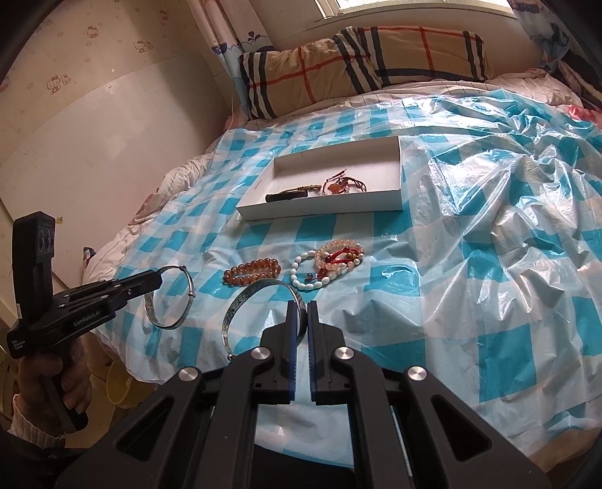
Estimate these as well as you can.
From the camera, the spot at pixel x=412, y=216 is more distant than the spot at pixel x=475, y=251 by 7.6 cm.
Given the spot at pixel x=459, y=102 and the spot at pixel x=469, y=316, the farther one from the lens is the spot at pixel x=459, y=102.
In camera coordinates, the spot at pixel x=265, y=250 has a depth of 35.1 cm.
